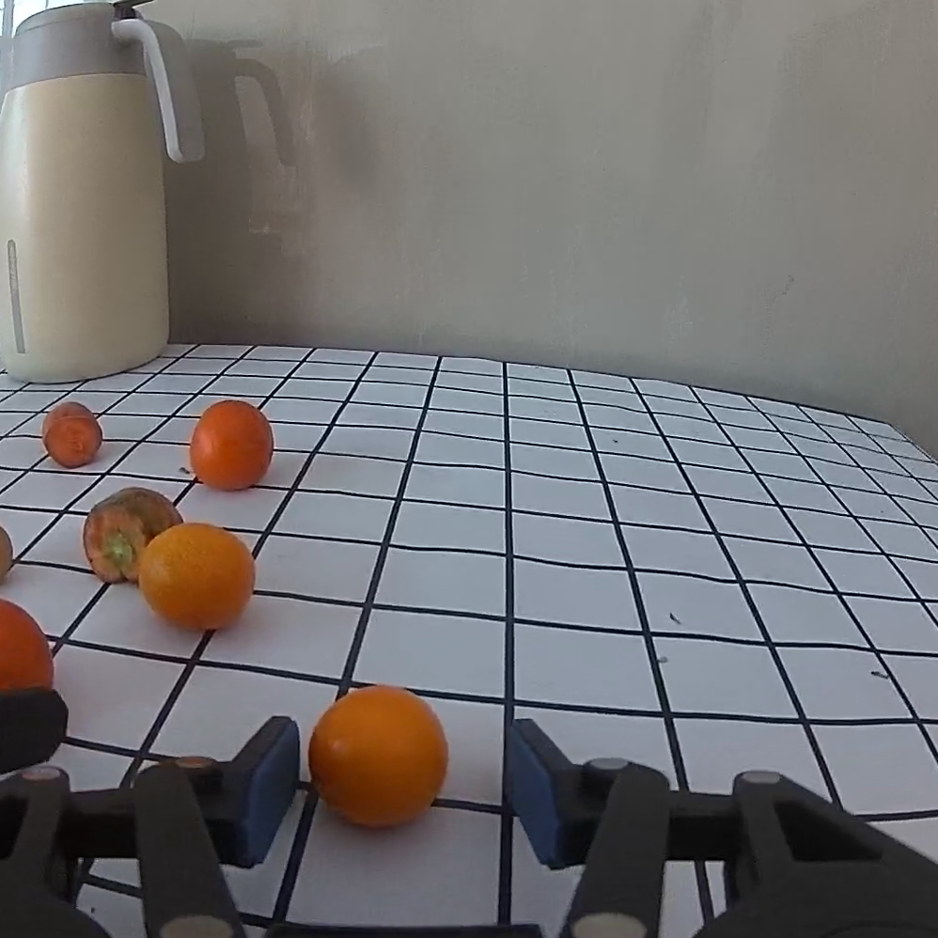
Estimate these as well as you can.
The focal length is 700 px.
Across, is the smooth orange fruit near (231, 445) bigger than 1 in? True or false?
True
Give the depth of the smooth orange fruit near (231, 445) relative to the camera.
11.4 in
